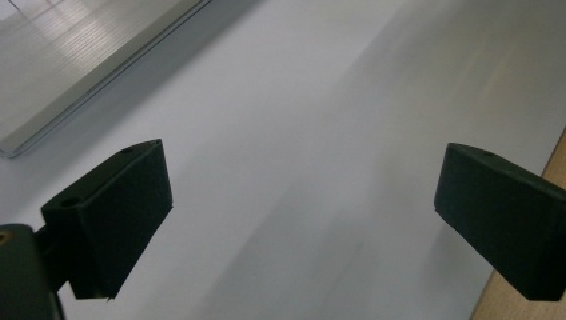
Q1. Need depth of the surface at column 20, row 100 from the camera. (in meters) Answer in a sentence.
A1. The estimated depth of the surface at column 20, row 100 from the camera is 0.194 m.

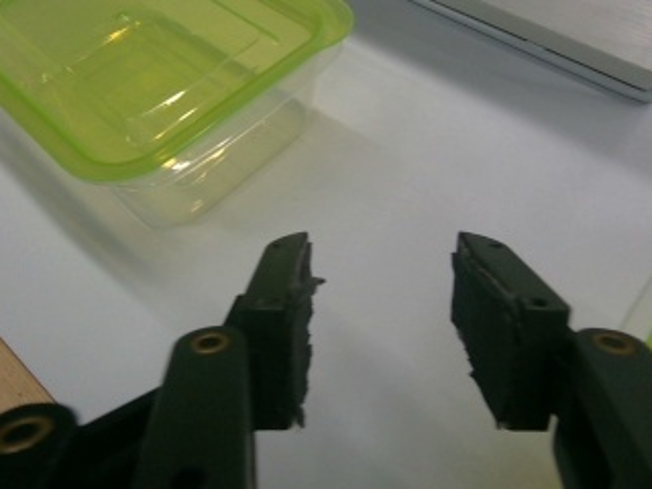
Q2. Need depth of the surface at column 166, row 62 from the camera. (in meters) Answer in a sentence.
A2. The estimated depth of the surface at column 166, row 62 from the camera is 0.231 m.

